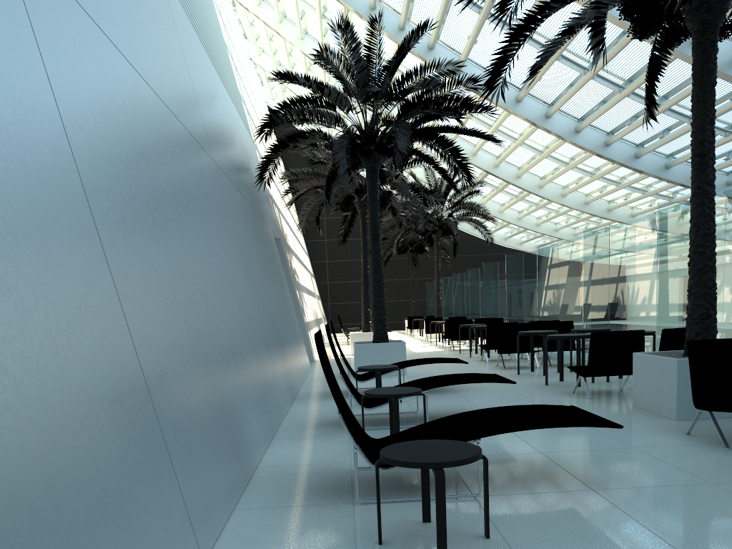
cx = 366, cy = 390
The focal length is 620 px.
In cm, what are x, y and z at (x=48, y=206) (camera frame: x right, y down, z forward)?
(-130, -75, 256)

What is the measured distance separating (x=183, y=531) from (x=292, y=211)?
2746 centimetres

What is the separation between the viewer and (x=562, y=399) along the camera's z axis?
821cm

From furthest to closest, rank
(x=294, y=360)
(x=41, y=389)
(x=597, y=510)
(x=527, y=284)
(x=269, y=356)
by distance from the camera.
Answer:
(x=527, y=284) > (x=294, y=360) > (x=269, y=356) > (x=597, y=510) > (x=41, y=389)

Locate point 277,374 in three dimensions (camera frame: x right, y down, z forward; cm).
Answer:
(-117, -22, 828)

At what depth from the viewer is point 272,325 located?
921cm

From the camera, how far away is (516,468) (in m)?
4.90

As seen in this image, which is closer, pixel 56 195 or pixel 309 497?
pixel 56 195

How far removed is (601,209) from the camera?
24.2 m

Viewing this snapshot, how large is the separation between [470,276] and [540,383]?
1383 cm

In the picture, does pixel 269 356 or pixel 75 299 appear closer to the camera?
pixel 75 299

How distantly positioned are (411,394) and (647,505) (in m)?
2.39

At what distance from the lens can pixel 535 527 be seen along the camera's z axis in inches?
142

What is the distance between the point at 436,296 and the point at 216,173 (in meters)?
18.6

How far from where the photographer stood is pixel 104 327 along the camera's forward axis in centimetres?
280

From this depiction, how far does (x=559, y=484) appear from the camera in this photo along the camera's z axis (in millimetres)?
4428

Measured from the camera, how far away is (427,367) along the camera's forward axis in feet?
44.5

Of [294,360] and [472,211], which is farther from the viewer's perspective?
[472,211]

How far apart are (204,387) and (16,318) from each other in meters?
2.23

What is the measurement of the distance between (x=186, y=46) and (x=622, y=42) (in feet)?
31.1

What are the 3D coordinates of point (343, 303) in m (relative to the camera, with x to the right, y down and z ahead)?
(-1.33, -5.14, 36.84)

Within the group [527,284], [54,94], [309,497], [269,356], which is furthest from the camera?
[527,284]

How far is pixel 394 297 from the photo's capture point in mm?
36892
